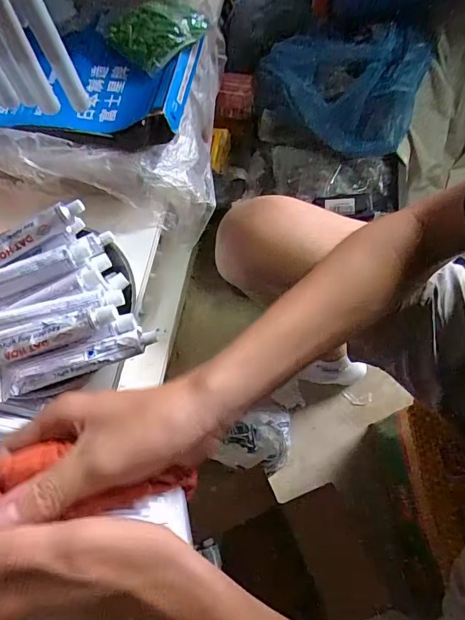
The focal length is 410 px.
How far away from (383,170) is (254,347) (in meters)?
0.645

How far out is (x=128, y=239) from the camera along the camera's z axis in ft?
1.750

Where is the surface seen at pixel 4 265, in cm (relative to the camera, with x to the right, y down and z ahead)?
(-23.1, -4.5, 41.9)

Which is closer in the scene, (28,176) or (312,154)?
(28,176)

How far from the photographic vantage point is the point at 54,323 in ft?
1.304

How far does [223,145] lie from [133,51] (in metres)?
0.300

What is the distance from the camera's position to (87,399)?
25.4 cm

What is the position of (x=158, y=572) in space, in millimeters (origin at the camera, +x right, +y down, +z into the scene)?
(-37, 133, 209)

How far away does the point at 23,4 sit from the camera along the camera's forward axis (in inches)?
13.82

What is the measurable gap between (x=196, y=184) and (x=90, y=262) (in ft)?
0.637

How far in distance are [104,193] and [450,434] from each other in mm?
552

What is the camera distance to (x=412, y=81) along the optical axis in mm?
745

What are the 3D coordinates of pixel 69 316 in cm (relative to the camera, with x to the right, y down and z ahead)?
(-15.9, 0.6, 40.2)

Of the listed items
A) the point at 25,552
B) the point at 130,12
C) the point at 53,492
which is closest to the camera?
the point at 25,552

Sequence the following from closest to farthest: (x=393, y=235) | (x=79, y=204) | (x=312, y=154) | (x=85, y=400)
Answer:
(x=85, y=400) → (x=393, y=235) → (x=79, y=204) → (x=312, y=154)

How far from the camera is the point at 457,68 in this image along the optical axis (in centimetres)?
80.5

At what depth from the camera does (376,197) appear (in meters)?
0.807

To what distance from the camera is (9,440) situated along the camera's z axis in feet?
0.820

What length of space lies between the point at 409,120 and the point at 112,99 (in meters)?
0.527

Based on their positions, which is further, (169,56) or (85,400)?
(169,56)

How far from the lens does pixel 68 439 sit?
0.247 metres

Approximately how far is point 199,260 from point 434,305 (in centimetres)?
53.2

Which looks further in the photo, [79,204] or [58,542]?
[79,204]
